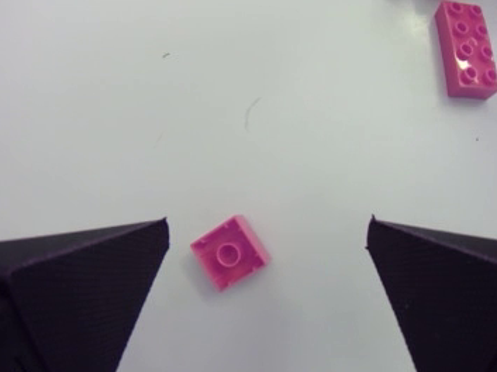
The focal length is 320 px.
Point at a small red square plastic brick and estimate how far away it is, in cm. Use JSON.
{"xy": [231, 254], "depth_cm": 16.4}
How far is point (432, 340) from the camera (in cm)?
6.3
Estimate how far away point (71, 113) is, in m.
0.22
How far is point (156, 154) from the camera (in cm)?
20.3
